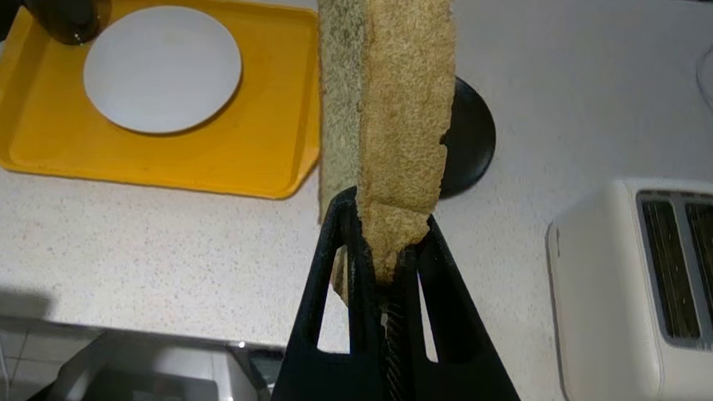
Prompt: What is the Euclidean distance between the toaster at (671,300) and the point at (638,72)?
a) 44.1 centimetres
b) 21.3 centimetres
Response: a

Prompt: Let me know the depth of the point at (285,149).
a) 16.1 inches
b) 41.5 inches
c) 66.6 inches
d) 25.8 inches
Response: d

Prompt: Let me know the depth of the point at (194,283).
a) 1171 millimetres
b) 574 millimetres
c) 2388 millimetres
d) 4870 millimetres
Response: b

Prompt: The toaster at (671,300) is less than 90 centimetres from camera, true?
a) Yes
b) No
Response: a

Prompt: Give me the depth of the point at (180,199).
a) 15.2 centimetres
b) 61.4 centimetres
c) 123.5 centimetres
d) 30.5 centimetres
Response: b

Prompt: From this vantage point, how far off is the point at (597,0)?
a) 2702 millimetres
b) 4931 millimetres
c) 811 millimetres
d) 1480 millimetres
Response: c

